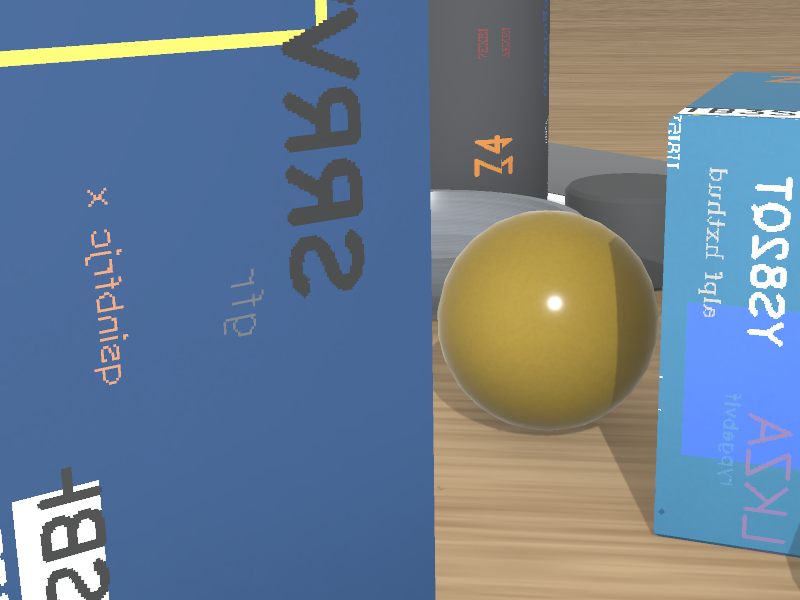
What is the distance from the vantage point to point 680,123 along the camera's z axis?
19.9 centimetres

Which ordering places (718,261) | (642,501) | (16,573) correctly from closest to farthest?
(16,573)
(718,261)
(642,501)

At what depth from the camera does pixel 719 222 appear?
201 millimetres

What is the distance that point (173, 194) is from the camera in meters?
0.151

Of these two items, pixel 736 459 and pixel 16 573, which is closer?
pixel 16 573

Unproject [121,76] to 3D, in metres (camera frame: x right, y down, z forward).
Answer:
(-0.030, -0.024, 0.144)

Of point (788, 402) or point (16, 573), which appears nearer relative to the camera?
point (16, 573)

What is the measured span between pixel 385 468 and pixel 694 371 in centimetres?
5.8

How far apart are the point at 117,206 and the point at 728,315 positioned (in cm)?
10.0

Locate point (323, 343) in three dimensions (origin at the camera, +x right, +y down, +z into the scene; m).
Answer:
(-0.009, 0.005, 0.167)

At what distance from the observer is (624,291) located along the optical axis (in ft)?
0.806

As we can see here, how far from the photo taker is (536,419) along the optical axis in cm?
25.2

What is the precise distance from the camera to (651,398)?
0.281 meters

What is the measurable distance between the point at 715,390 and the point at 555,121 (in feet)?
1.498

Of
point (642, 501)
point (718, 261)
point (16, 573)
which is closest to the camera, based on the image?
point (16, 573)

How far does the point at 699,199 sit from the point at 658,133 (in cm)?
42.2

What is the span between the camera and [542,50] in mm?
396

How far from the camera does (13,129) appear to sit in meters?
0.139

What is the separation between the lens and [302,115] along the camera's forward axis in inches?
6.22

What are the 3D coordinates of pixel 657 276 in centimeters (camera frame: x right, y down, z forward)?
(6.8, -0.6, 35.7)

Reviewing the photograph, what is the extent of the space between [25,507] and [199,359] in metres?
0.026

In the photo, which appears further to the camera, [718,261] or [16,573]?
[718,261]

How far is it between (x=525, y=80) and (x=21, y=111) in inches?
10.53
